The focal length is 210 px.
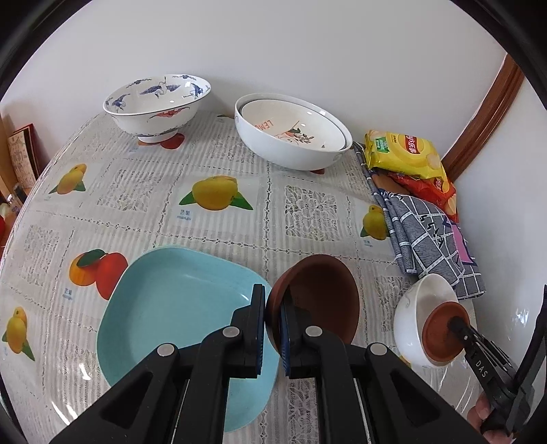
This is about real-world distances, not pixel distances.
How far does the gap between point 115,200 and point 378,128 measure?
0.545 m

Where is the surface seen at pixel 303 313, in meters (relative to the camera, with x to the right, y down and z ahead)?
(0.015, 0.035, 0.092)

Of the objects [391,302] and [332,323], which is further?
[391,302]

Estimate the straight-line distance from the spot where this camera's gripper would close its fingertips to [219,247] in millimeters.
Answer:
106

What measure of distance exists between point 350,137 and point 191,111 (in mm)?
253

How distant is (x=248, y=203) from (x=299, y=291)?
0.495ft

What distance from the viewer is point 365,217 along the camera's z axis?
11.82 inches

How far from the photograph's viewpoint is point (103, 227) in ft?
0.625

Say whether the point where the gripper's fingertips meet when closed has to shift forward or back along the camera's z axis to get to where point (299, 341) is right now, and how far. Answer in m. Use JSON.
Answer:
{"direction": "back", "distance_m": 0.057}

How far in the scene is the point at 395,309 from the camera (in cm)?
23.3

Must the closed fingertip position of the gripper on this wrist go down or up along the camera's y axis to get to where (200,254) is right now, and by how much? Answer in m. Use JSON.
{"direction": "up", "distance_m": 0.020}

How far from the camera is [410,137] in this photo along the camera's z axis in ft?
1.079

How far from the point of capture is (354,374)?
6.4 cm

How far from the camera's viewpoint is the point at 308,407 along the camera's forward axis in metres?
0.152

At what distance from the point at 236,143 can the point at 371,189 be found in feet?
0.832

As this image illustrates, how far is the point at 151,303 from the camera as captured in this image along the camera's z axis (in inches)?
6.35

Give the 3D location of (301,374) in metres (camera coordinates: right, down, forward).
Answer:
(0.011, 0.051, 0.066)

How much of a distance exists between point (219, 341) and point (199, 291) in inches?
4.65

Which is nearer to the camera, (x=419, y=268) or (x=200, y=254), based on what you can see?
(x=200, y=254)

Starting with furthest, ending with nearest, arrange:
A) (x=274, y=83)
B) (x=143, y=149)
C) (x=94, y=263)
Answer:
1. (x=274, y=83)
2. (x=143, y=149)
3. (x=94, y=263)

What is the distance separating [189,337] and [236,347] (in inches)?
4.43

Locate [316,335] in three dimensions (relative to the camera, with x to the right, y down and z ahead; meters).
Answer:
(0.018, 0.038, 0.075)

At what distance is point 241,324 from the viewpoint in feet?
0.275

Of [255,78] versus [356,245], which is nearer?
[356,245]

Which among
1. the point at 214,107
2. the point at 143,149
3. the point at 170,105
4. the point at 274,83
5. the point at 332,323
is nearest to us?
the point at 332,323

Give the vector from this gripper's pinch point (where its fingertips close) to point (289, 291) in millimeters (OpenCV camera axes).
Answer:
(10, -7, -23)

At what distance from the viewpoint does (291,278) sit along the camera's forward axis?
4.26 inches
